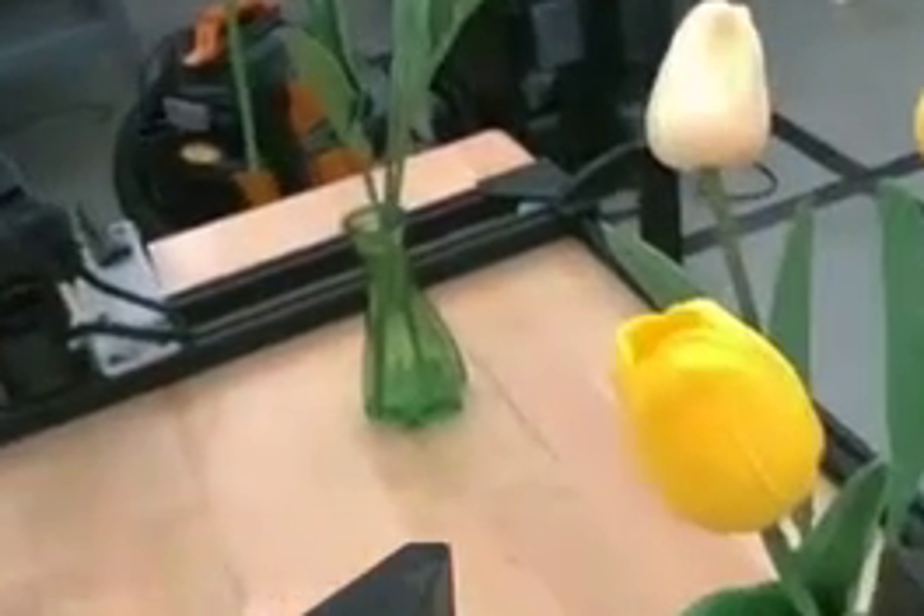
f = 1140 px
Input: What width must the gripper clear to close on the tulip @ [719, 407]?
Output: About 1.2 in
Input: closer one? the tulip @ [719, 407] / the green vase @ [414, 365]
Output: The tulip
Input: How far apart, point to point, are the green vase @ [414, 365] and the tulip @ [719, 407]?
Output: About 18.2 in
